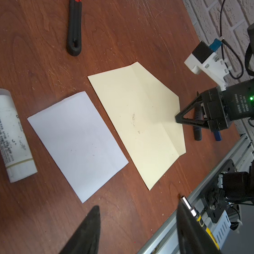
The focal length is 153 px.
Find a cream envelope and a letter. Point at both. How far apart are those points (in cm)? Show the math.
Cream envelope: at (138, 124), depth ≈ 30.4 cm
Letter: at (77, 142), depth ≈ 22.2 cm
Offset across the image ≈ 9.1 cm
Depth offset = 30.4 - 22.2 = 8.2 cm
Straight-line distance = √(offset across the image² + depth offset²) = √(9.1² + 8.2²) = 12.2 cm
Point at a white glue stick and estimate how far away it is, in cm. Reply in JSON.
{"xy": [8, 136], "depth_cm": 16.4}
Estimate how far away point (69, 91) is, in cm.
24.3
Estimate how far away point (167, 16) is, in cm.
51.1
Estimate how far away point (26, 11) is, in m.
0.237
